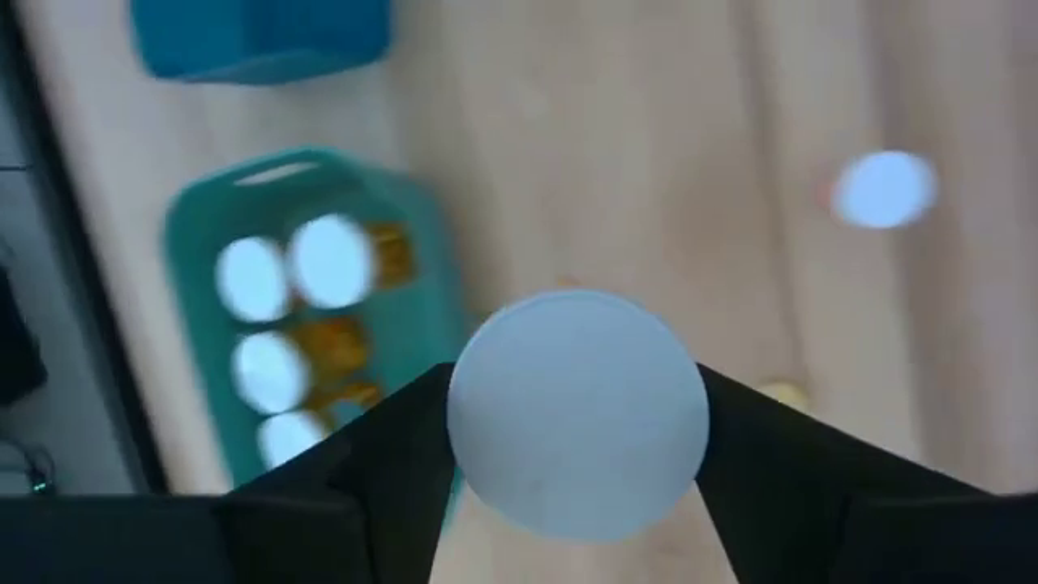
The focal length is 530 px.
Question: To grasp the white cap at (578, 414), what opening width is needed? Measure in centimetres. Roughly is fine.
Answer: roughly 4 cm

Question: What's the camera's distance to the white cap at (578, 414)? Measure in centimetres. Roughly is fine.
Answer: I'd estimate 9 cm.

